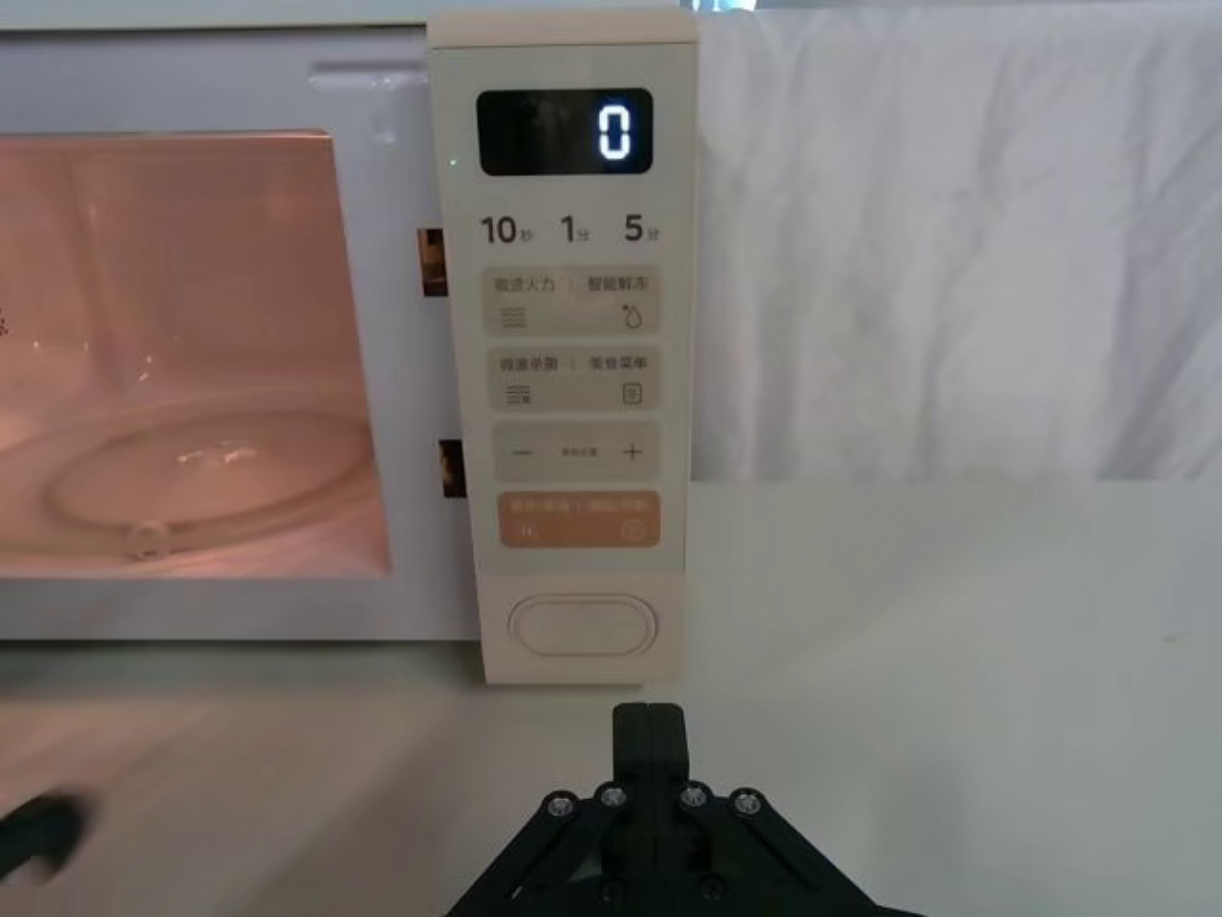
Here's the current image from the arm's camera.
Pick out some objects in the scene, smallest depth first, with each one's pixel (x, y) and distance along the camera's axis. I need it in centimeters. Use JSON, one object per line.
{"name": "white curtain", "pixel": [940, 241], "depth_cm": 52.4}
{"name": "white microwave oven", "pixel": [231, 383], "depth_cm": 55.5}

